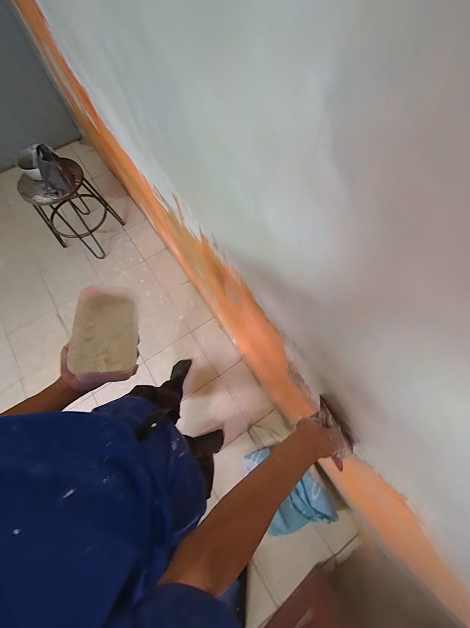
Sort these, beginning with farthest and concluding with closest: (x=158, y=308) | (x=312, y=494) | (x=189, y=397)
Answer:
1. (x=158, y=308)
2. (x=189, y=397)
3. (x=312, y=494)

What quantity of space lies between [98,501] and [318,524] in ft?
4.002

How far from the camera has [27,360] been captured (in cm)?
145.9

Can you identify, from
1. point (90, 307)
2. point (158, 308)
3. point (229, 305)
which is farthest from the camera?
point (158, 308)

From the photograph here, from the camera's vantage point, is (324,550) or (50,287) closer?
(324,550)

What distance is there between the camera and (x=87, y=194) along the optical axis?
1633 mm

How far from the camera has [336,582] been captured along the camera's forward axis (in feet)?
3.315

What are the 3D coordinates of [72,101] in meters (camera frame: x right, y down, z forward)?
(-1.111, -1.449, 1.696)

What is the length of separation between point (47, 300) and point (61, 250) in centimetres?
38.0

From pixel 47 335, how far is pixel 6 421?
1.460 metres

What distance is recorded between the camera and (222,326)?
147.2 centimetres

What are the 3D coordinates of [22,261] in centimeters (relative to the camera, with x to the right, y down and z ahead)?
(-150.0, -37.2, 175.0)

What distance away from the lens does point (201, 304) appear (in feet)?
5.040

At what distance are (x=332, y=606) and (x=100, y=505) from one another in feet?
3.879

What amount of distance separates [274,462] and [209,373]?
1003 mm

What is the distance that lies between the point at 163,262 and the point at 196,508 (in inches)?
59.10

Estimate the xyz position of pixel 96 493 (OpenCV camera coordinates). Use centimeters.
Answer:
(-17.4, 22.6, 31.3)

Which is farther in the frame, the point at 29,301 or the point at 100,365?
the point at 29,301

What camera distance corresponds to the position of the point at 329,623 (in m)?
0.876

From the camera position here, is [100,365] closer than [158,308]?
Yes

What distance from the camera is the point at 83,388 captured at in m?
0.480

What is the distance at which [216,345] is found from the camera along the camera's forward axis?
1.443 m

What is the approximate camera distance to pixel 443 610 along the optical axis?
2.330ft
